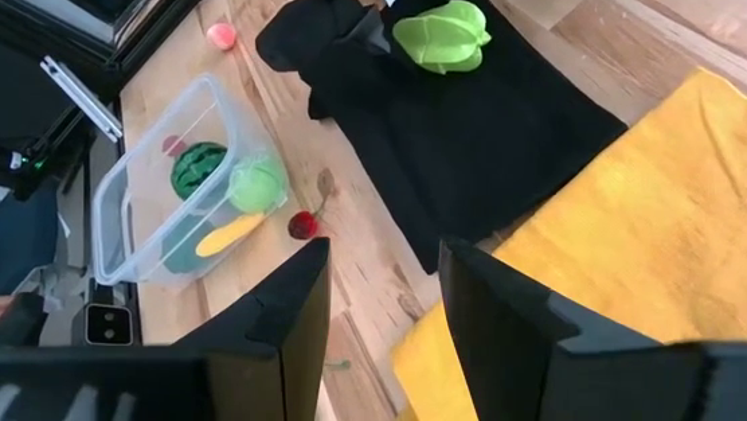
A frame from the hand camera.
Query: Compared to the yellow cloth at [646, 240], does the black cloth at [473, 140] lie to the left or the right in this wrist-camera image? Answer in JSON.
Result: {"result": "left"}
Query: Will moving the gripper forward by 130 mm overshoot the black cloth at [473, 140] at the fingertips? Answer in JSON.
Result: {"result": false}
Query: Judging by the image, which way, down or up, should the black cloth at [473, 140] go to reach the yellow cloth at [646, 240]? Answer in JSON.
Result: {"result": "down"}
